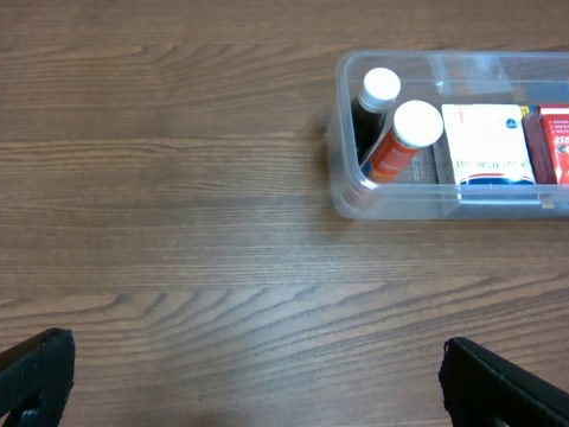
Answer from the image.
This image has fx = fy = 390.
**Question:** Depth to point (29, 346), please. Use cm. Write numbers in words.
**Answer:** Eight centimetres

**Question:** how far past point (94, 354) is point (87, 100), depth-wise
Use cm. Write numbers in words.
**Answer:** Eight centimetres

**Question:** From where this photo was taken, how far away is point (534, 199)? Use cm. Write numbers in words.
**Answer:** Thirty-four centimetres

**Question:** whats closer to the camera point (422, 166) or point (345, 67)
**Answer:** Point (345, 67)

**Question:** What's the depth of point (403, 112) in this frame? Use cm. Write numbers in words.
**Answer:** Twenty-seven centimetres

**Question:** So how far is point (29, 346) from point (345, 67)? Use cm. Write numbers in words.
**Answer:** Thirty-one centimetres

